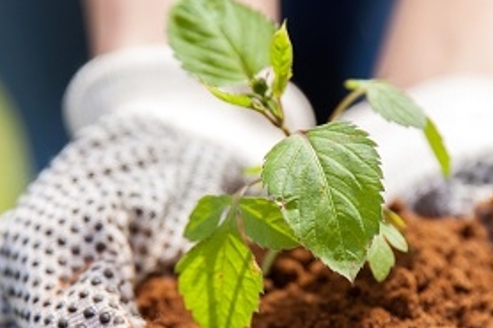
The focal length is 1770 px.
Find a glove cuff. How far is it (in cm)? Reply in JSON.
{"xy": [172, 100], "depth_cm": 57.4}
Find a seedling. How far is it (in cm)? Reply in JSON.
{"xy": [289, 172], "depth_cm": 45.4}
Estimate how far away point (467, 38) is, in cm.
63.4
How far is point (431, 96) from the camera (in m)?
0.594
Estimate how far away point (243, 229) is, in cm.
47.4
